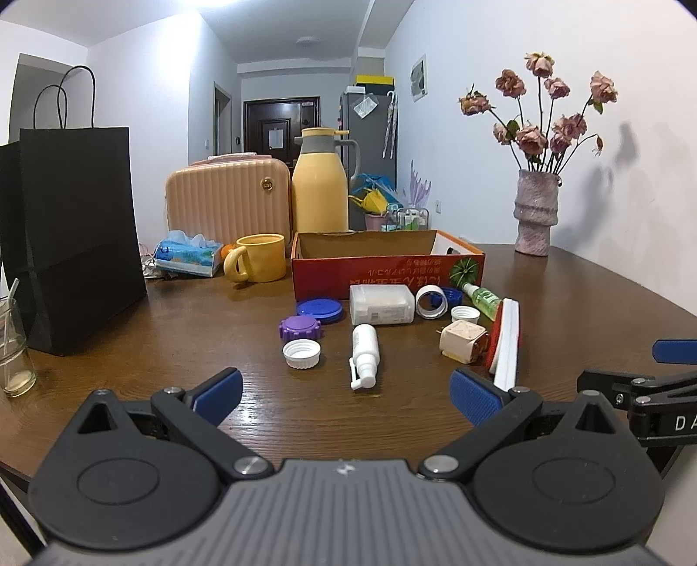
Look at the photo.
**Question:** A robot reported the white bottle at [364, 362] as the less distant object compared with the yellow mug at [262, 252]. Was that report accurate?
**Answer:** Yes

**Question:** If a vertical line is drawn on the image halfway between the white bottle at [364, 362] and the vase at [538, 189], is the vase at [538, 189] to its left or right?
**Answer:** Right

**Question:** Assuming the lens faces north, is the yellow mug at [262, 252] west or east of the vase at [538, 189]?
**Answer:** West

